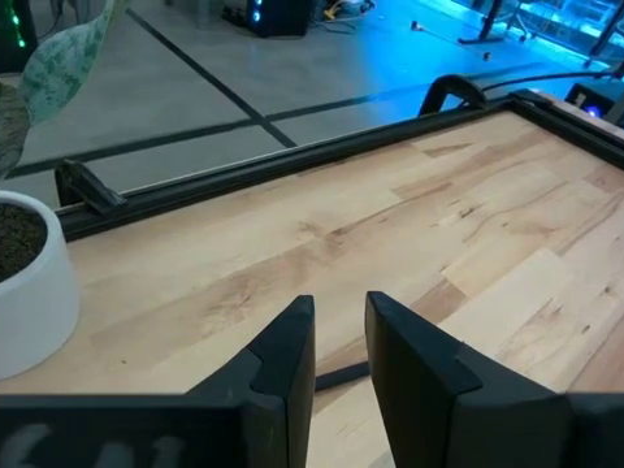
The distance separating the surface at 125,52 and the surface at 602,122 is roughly 266 cm.
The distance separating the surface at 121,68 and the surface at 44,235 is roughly 258 cm.
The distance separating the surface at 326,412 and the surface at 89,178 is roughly 27 cm.
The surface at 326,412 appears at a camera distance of 28 cm.
